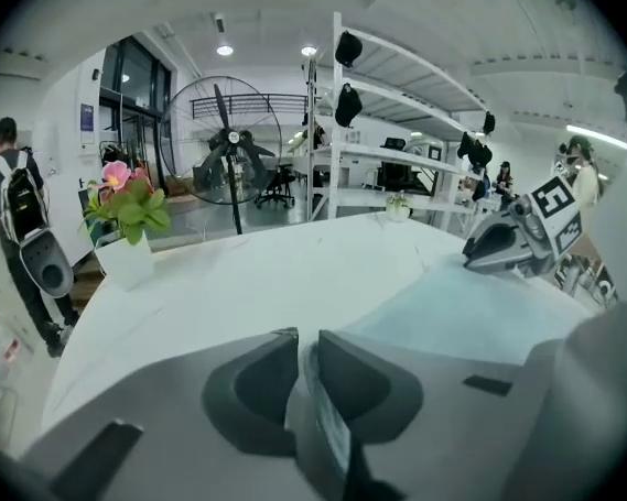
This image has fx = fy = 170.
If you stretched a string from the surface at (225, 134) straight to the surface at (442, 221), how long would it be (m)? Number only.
2.79
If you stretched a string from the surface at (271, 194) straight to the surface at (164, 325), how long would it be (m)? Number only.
2.64
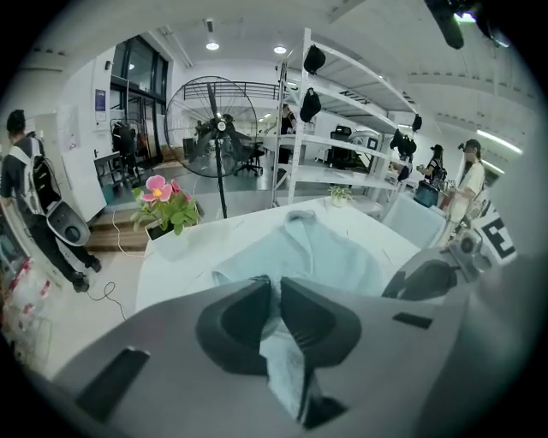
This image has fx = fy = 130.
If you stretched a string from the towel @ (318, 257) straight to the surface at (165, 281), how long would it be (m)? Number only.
0.30
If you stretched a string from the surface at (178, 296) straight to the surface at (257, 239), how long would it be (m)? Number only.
0.20
